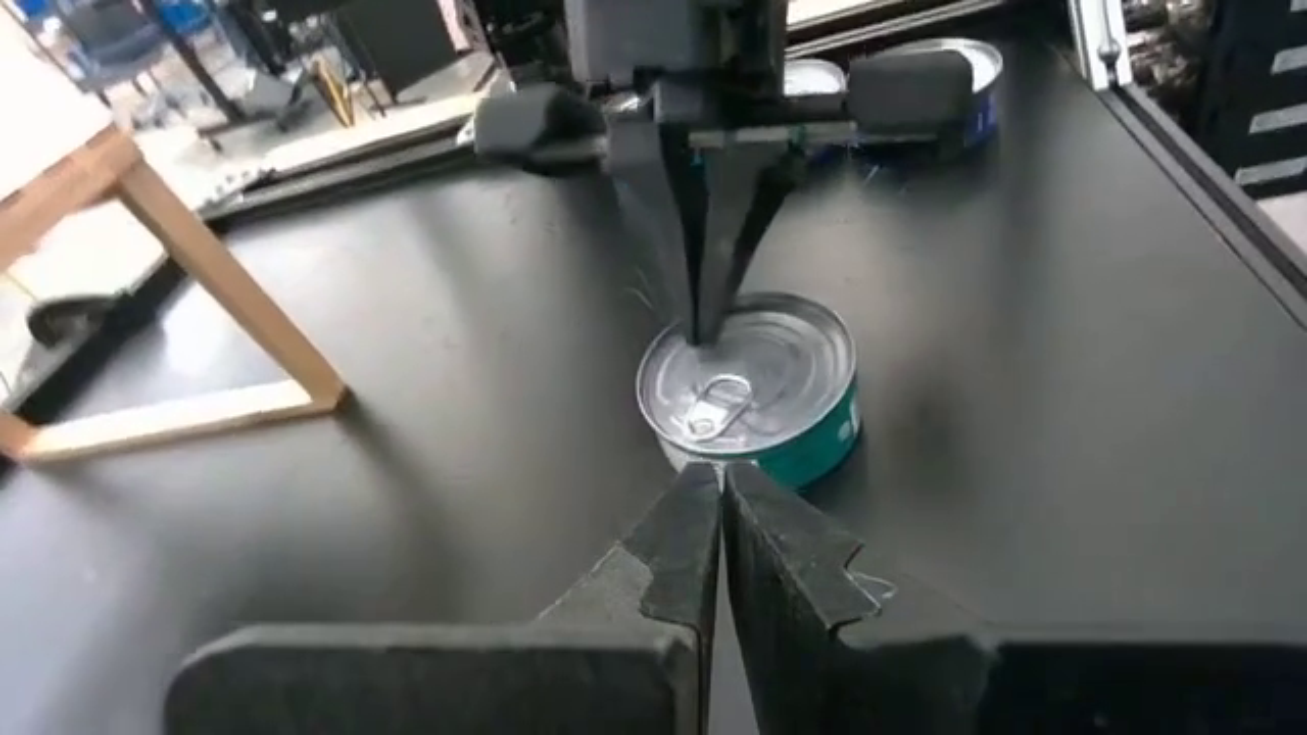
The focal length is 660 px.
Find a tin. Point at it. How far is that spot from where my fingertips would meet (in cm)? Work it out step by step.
Where the fingertips would meet: at (720, 489), depth ≈ 11.0 cm
Tin: at (746, 399), depth ≈ 24.3 cm
Forward = object depth - fingertip depth = 24.3 - 11.0 = 13.3 cm
Right of the fingertips ≈ 2.2 cm
Down from the fingertips ≈ -1.0 cm
Total distance = sqrt(forward^2 + right^2 + down^2) = sqrt(13.3^2 + 2.2^2 + (-1.0)^2) = 13.5 cm
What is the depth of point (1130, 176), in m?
0.317
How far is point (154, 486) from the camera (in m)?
0.378
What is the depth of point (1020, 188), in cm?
33.4
